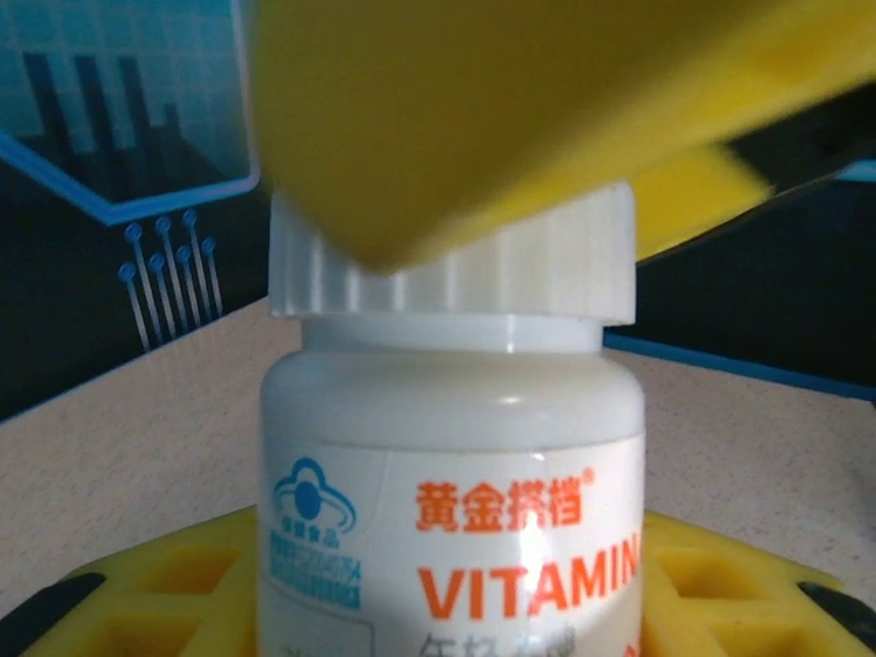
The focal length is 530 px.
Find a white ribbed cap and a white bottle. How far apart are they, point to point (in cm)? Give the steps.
White ribbed cap: pixel (564, 260), depth ≈ 5.3 cm
White bottle: pixel (452, 505), depth ≈ 4.7 cm
Offset in the image plane ≈ 2.5 cm
Depth offset = 5.3 - 4.7 = 0.6 cm
Straight-line distance = √(offset in the image plane² + depth offset²) = √(2.5² + 0.6²) = 2.6 cm
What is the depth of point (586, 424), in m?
0.051
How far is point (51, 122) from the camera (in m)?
0.481
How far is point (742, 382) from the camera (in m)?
0.542
